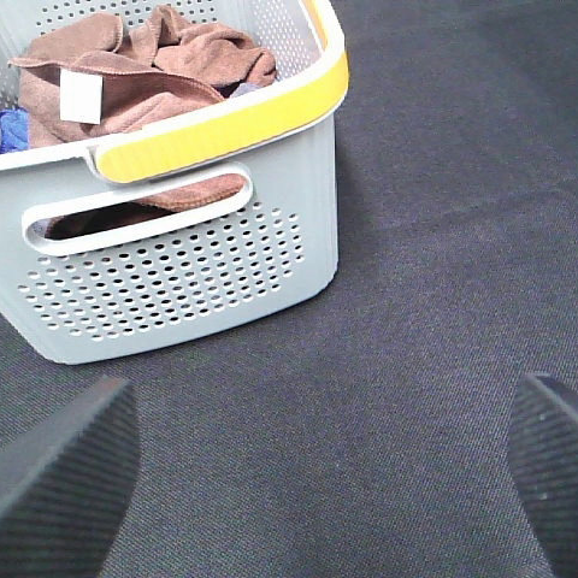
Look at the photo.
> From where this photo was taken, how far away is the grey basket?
about 0.37 metres
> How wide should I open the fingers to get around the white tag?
about 0.03 metres
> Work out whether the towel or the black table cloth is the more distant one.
the towel
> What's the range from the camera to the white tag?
about 0.41 metres
